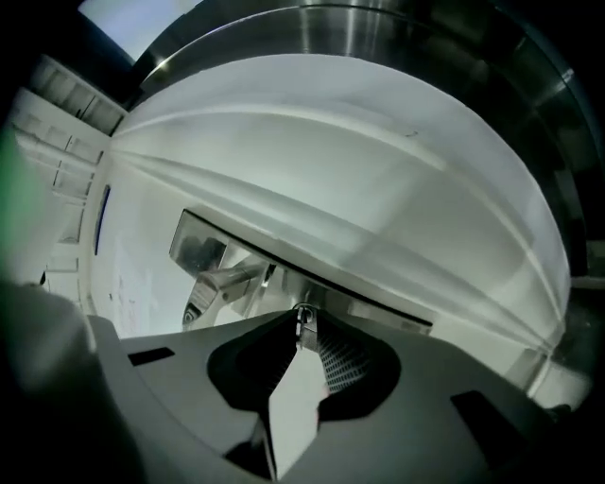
Is point (233, 114) or point (393, 204) the nearer one? It's point (393, 204).
Distance of point (366, 270) from the lens, in centimetres? The depth is 9.7 centimetres.
Please estimate how far point (374, 190) lies from point (222, 279). [centimetres] Approximately 12.0 centimetres.
Which is nearest the camera out of point (374, 190) and point (180, 267)? Point (374, 190) is nearer.
need distance point (233, 114) to point (180, 267)
[centimetres] About 19.4 centimetres.
Along the viewing direction, how far away is point (222, 279), in centimetres? It's about 9.0 centimetres away.
I want to know how far point (345, 219) is from the camera. [centimetres] 9.6 centimetres, roughly.
Determine the distance from point (393, 204) to point (366, 270). [centimetres] 5.0 centimetres
